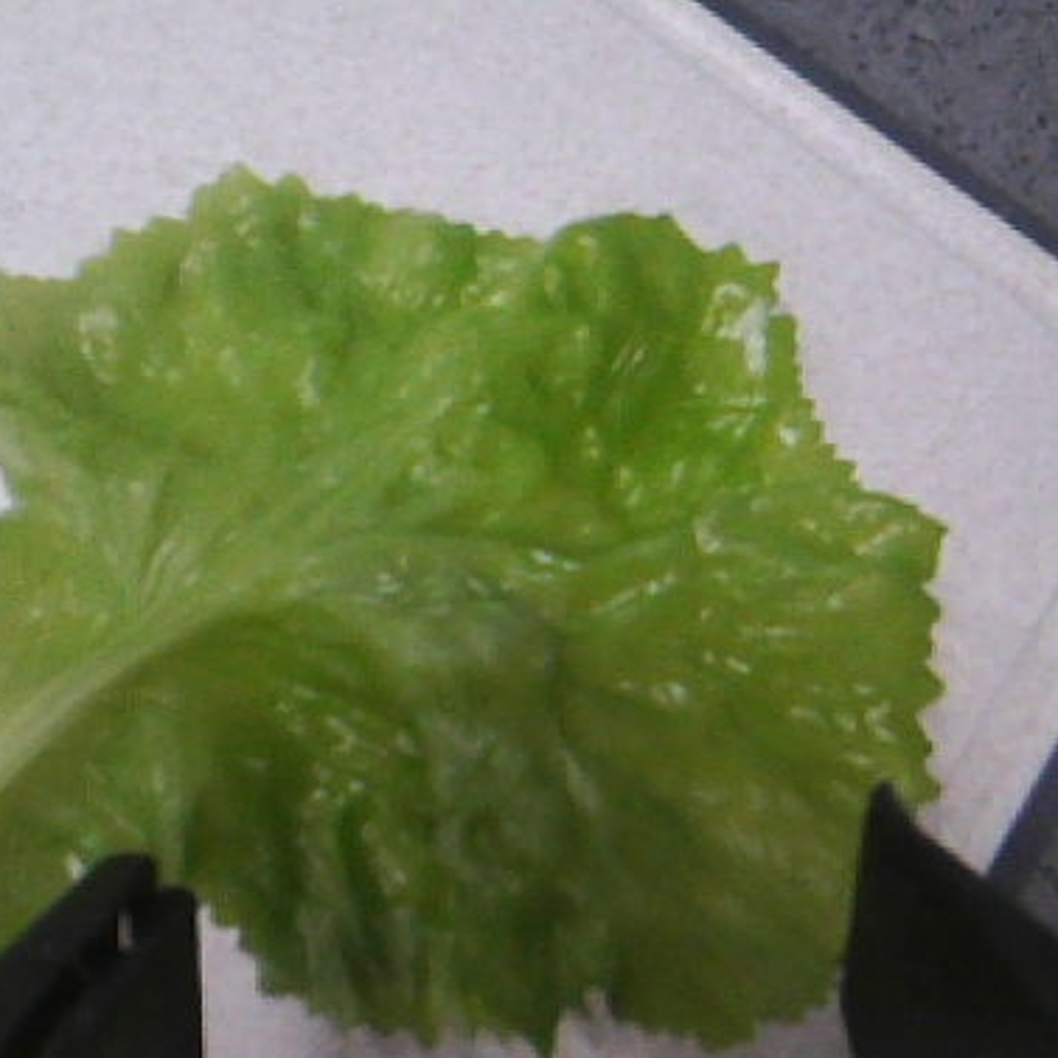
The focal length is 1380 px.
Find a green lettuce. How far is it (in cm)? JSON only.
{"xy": [439, 587], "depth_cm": 16.0}
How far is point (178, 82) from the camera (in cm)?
20.1
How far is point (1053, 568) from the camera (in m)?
0.203
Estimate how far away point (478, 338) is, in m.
0.180
